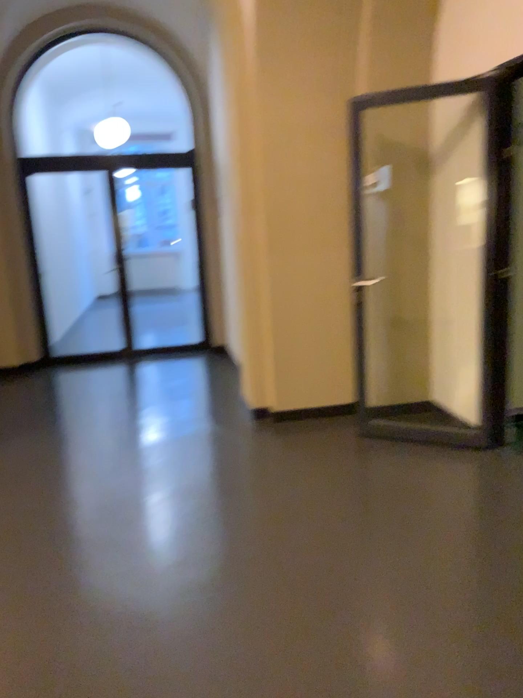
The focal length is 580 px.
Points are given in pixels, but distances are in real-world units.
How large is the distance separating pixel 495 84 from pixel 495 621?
274 centimetres

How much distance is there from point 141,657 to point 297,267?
2.76 meters

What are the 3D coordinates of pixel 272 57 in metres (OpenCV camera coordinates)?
(0.08, -1.87, 3.86)

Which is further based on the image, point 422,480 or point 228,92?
point 228,92

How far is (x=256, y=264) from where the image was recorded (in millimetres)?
4164

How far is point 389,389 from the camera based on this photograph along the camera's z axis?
4113 millimetres

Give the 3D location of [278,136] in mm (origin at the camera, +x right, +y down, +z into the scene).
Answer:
(120, -1401, 3994)

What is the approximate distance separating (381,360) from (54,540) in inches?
92.0

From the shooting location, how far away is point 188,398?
15.4ft

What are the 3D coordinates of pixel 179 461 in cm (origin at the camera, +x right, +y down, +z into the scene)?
(-50, 75, 365)

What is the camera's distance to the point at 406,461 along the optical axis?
137 inches

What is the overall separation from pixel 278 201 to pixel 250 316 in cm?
83

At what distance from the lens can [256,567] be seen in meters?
2.49

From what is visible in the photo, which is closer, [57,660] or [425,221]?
[57,660]

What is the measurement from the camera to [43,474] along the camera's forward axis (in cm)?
356

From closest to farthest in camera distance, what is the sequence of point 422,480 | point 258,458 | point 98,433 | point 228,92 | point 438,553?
point 438,553 → point 422,480 → point 258,458 → point 228,92 → point 98,433

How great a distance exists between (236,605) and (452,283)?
2602mm

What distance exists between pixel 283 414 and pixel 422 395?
1013 millimetres

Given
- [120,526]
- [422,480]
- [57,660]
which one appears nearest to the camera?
[57,660]

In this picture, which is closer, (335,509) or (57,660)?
(57,660)

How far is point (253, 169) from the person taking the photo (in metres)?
4.04

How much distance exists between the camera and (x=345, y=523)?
2801 millimetres

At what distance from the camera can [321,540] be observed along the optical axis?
105 inches
